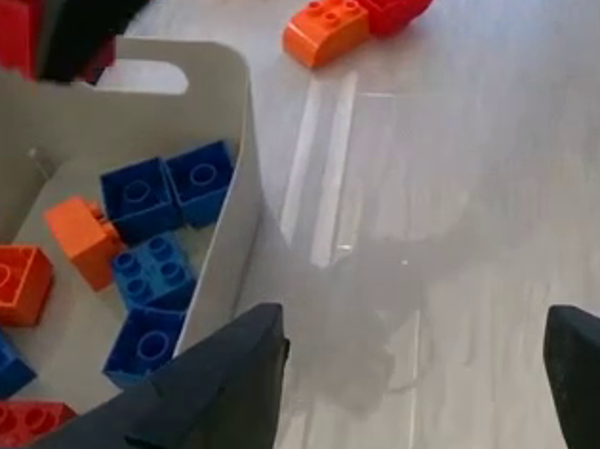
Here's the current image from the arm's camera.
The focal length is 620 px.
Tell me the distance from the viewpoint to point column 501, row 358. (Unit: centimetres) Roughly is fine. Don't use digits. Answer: Twenty-six centimetres
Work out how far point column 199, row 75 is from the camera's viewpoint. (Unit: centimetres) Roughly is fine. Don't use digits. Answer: Twenty-nine centimetres
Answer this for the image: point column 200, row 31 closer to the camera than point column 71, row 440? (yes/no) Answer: No
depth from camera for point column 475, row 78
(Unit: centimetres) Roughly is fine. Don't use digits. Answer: Thirty-six centimetres
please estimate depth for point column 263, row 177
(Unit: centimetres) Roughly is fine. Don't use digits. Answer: Thirty-four centimetres
